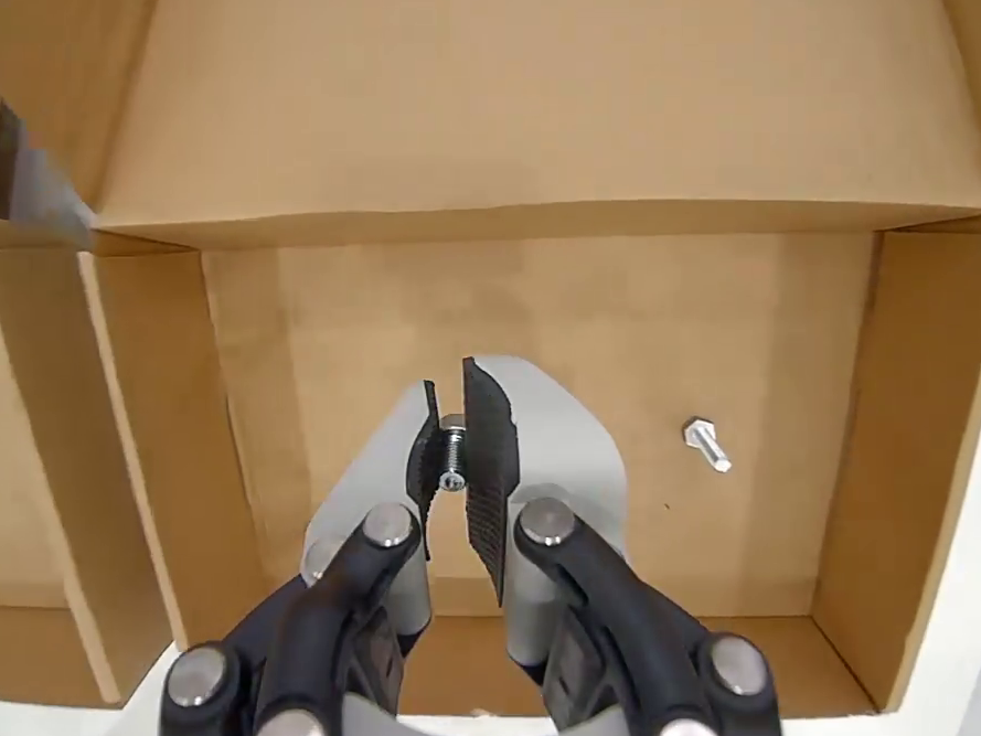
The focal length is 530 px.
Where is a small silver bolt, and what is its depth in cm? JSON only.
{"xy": [696, 432], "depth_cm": 24.4}
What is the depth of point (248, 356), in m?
0.256
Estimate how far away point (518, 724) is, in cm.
32.2
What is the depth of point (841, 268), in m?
0.225
